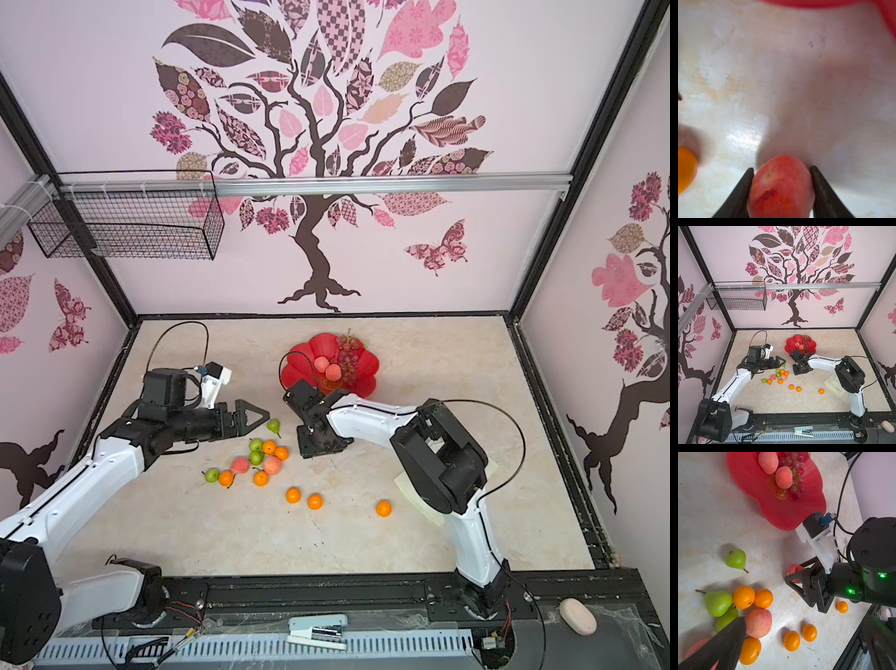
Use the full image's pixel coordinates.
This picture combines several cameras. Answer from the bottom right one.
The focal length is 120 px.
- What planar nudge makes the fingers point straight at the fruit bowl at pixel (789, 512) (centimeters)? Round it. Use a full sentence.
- In the wrist camera view, aligning the jaws with the fruit bowl at pixel (789, 512) takes a move of 3 cm to the left and 3 cm up.
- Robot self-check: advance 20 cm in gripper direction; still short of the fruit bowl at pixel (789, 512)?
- yes
